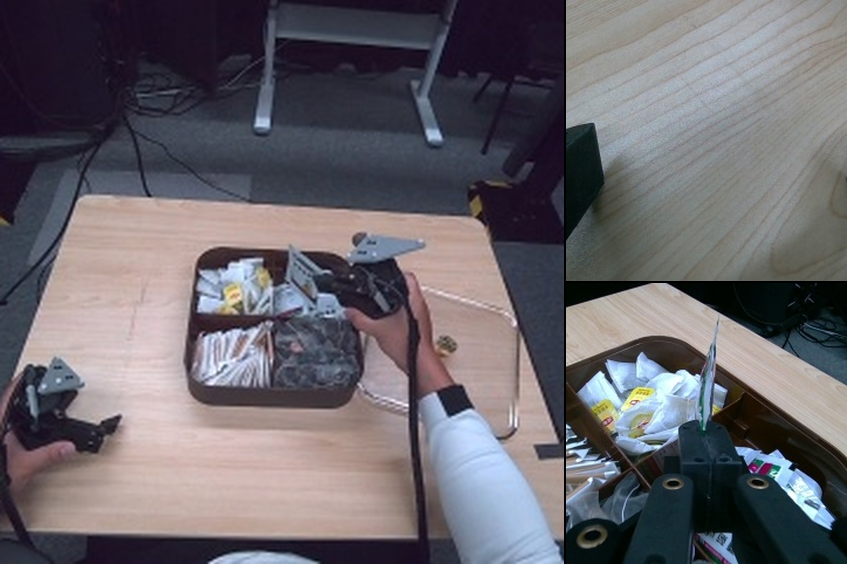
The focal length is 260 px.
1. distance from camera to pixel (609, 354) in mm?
About 257 mm.
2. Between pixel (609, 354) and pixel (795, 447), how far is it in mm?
About 202 mm.
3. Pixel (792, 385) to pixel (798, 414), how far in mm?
About 53 mm.
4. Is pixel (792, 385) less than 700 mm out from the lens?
Yes.
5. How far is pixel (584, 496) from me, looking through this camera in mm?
About 162 mm.
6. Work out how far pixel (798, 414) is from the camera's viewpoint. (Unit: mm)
About 316 mm.
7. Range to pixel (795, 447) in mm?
About 229 mm.
